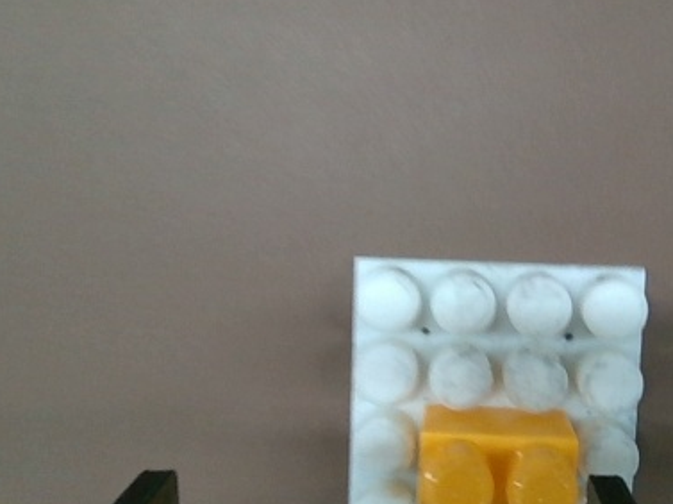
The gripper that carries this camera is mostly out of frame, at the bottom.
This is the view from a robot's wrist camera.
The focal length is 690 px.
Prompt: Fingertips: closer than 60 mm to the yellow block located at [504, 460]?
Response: no

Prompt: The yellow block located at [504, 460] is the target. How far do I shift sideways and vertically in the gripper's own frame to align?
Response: right 40 mm and down 39 mm

